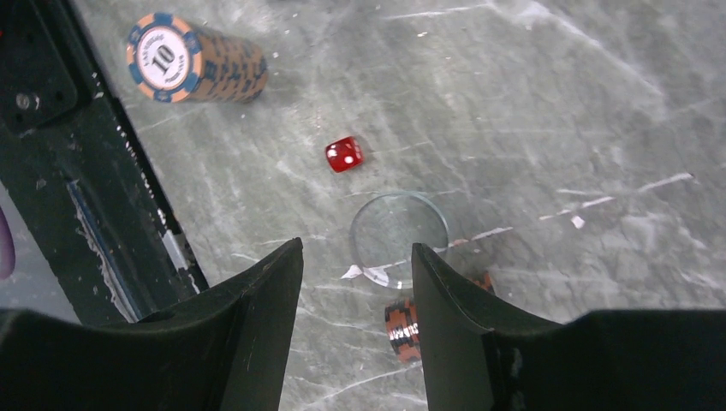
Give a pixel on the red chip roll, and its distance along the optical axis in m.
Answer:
[402,330], 0.216 m

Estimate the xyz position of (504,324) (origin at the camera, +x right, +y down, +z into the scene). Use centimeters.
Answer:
(2.5, 2.3, 6.9)

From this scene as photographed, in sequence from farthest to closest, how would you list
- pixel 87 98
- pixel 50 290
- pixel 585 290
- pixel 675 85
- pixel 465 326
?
pixel 50 290 > pixel 87 98 > pixel 585 290 > pixel 675 85 > pixel 465 326

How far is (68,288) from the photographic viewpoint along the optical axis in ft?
0.981

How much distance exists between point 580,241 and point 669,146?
0.226 ft

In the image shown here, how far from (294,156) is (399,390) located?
0.602 ft

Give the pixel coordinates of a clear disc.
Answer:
(399,229)

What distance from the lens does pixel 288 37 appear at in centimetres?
22.5

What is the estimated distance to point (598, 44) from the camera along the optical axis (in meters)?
0.196

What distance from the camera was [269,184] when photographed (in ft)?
0.822

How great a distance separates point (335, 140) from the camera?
0.772ft

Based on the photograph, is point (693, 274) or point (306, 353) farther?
point (306, 353)

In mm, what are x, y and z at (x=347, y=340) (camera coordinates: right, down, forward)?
(-16, 98, 267)

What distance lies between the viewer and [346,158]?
0.218 meters

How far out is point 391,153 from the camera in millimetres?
230

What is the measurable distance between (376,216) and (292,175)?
0.062 m

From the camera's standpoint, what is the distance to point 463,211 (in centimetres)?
23.0

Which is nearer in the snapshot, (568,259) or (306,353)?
(568,259)

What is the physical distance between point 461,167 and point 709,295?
162 millimetres
